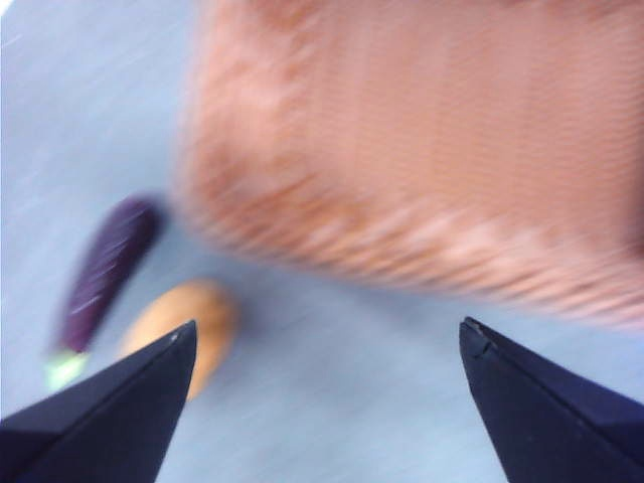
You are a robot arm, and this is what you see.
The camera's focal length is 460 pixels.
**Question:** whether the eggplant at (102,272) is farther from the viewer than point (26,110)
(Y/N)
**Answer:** N

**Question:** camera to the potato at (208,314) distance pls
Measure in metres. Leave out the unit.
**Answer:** 0.319

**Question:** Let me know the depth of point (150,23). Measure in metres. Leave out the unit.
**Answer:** 0.479

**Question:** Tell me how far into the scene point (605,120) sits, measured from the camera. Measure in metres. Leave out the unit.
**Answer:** 0.265

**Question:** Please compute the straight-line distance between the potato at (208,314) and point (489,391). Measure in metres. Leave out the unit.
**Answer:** 0.249

